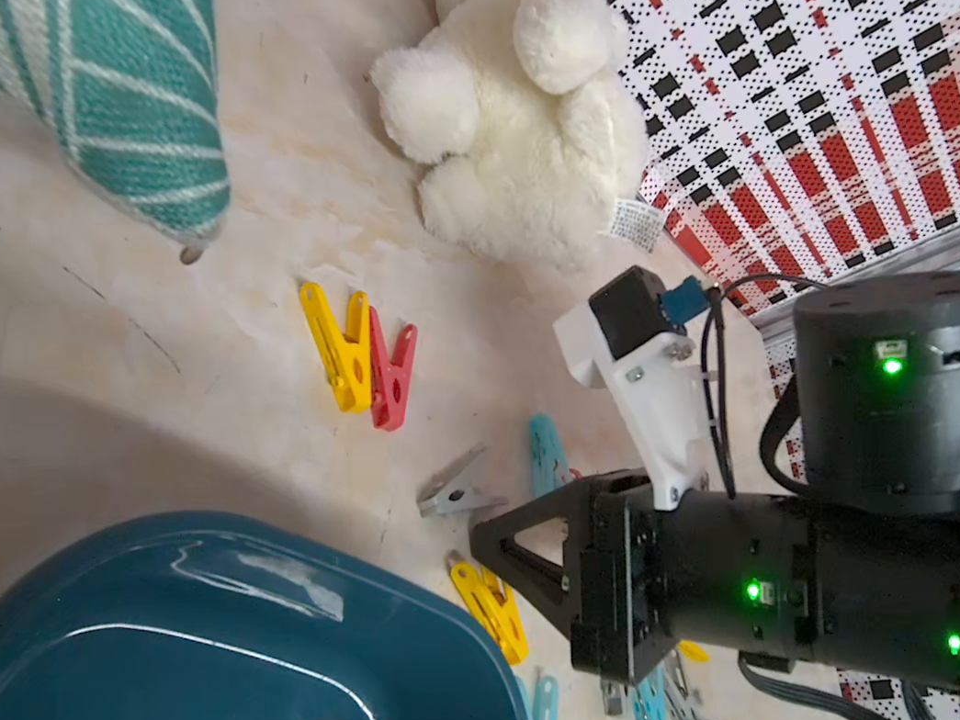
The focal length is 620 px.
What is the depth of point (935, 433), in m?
0.168
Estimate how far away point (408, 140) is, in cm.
32.0
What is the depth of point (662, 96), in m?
0.617
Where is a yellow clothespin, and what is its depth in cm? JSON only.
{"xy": [496, 601], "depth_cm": 30.7}
